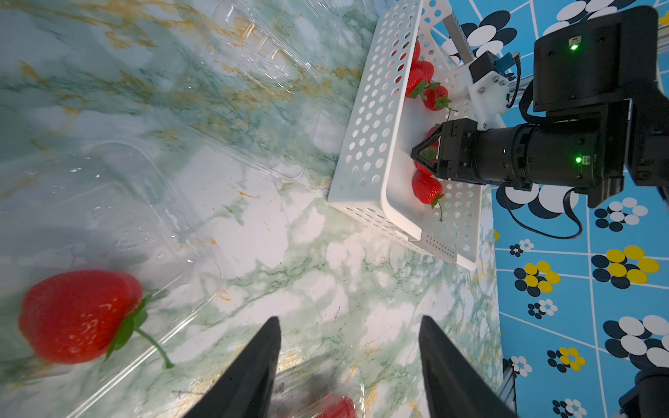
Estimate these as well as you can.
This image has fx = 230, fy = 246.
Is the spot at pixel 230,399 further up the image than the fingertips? No.
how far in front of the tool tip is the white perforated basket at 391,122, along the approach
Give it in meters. I'd say 0.151 m.
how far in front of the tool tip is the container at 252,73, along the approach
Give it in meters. I'd say 0.163 m.
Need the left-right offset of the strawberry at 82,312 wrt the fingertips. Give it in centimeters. My estimate is 12.2 cm to the left.
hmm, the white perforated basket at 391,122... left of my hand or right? Confirmed: right.
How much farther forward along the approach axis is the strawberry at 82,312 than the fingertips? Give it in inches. Looks like 0.5 in.
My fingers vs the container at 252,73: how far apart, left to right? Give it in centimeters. Close to 8.1 cm to the left.
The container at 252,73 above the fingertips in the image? Yes.
